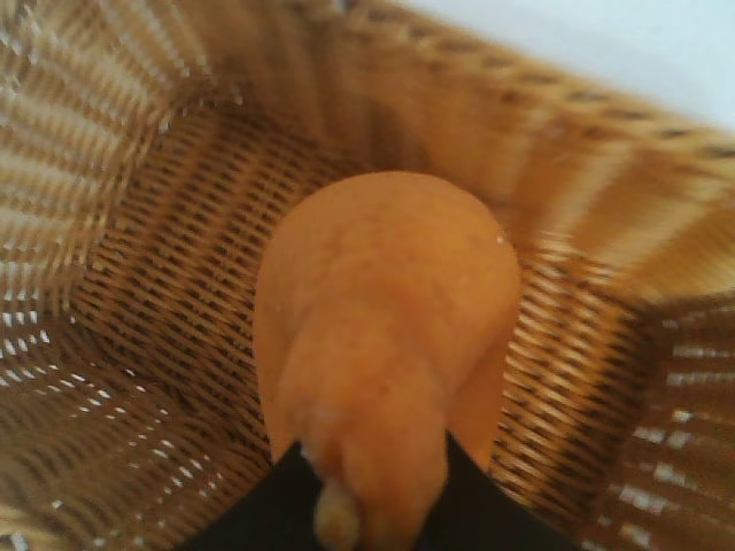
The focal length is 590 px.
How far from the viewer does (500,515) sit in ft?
0.237

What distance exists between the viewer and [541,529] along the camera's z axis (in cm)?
7.0

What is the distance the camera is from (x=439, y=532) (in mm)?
69

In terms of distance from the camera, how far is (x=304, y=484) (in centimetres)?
7.8

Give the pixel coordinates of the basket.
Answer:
[138,287]

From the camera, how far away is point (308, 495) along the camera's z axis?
7.5 cm

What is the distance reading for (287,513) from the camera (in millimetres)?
71

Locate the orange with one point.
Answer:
(386, 343)
